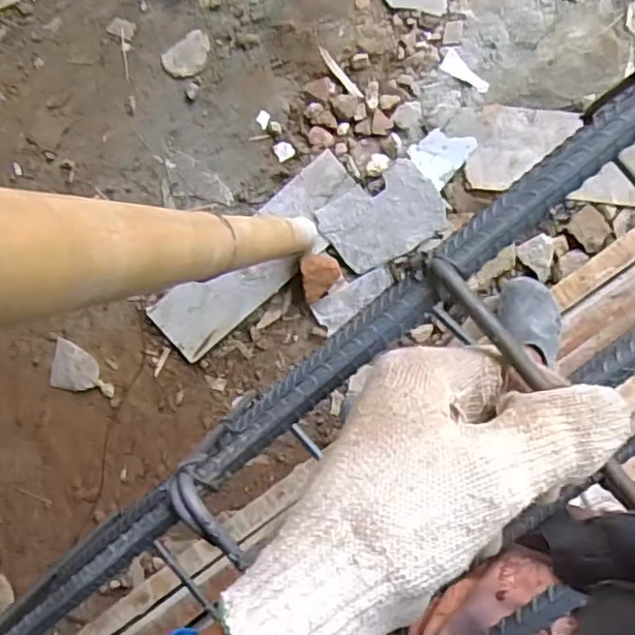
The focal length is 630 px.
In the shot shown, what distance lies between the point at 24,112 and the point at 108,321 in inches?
19.25

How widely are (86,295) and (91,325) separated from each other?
1160mm

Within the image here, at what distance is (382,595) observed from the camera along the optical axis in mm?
211

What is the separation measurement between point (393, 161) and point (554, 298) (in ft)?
1.349

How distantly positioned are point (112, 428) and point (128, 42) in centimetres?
84.5

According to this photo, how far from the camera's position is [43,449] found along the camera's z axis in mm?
1518

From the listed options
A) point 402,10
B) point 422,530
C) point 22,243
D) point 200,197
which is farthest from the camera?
point 200,197

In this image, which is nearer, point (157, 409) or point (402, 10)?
point (402, 10)

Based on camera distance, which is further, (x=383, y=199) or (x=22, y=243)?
(x=383, y=199)

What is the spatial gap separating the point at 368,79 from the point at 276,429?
1.123m

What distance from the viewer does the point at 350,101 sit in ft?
4.222

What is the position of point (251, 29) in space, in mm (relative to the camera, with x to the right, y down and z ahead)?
(-134, -590, 1298)

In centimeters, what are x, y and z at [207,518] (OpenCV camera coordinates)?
(-5.1, 9.3, 29.3)

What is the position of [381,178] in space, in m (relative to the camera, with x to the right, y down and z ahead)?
(0.128, -0.280, 1.275)

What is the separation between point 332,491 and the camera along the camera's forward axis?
227 mm

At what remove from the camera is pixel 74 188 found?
138.9 centimetres

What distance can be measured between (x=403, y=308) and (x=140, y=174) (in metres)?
1.217

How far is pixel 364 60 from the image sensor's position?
1270 mm

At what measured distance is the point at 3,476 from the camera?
5.023 ft

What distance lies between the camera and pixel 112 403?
4.735 feet

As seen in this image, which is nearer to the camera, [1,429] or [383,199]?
[383,199]

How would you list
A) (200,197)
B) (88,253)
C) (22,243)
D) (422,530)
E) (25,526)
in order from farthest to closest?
(25,526) → (200,197) → (88,253) → (22,243) → (422,530)

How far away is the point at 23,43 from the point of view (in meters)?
1.377
